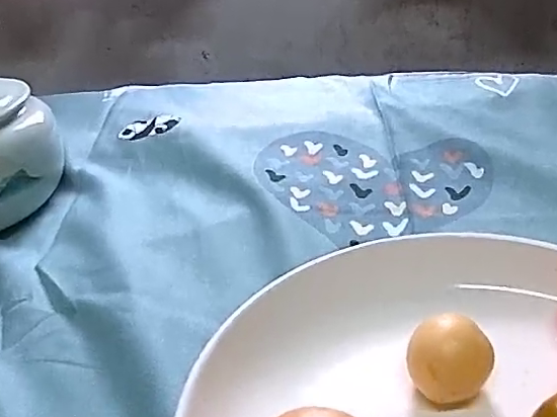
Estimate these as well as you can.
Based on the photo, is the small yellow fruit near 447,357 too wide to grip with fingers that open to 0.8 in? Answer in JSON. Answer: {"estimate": true}
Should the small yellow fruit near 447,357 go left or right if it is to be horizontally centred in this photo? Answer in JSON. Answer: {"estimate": "left"}
